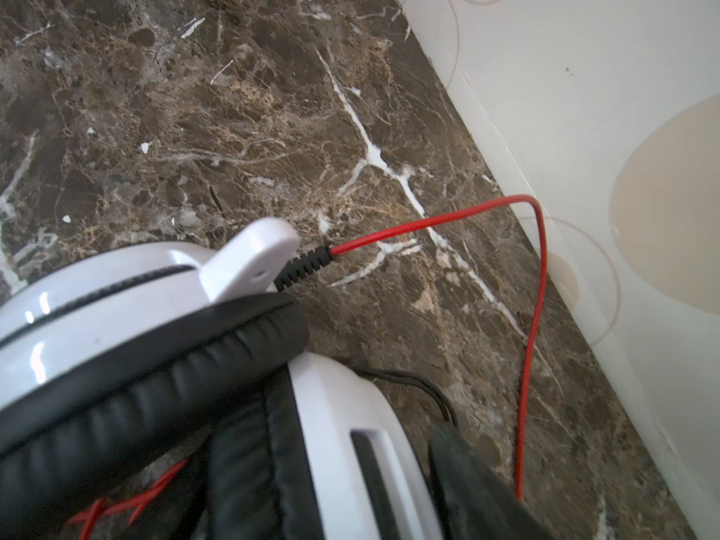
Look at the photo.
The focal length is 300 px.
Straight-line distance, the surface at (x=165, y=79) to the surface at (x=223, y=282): 19.6 centimeters.
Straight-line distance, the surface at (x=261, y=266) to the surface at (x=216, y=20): 24.4 centimeters.
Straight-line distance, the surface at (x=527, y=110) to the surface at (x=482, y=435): 20.9 centimeters.
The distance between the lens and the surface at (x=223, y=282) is 7.2 centimeters.
